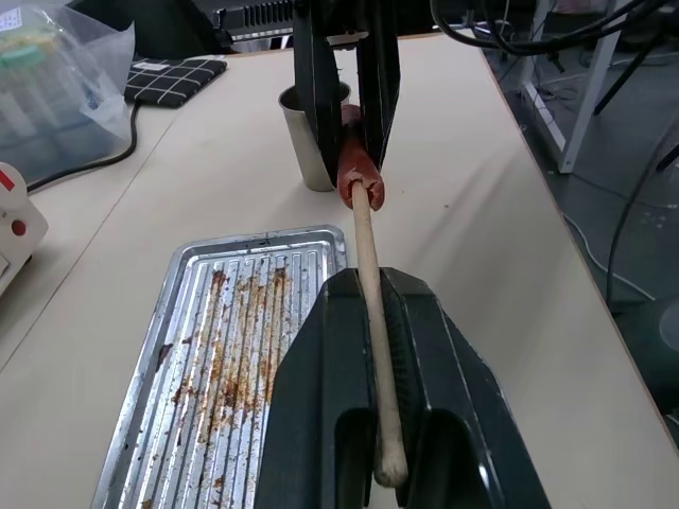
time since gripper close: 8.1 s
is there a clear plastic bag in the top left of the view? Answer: yes, there is
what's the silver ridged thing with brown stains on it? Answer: a metal tray
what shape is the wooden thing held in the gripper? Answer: a long thin rod
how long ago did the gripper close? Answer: The gripper closed 8.1 s ago.
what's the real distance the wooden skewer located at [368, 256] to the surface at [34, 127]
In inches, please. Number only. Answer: 20.3
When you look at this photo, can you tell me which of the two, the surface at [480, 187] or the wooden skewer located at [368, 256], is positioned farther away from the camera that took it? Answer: surface at [480, 187]
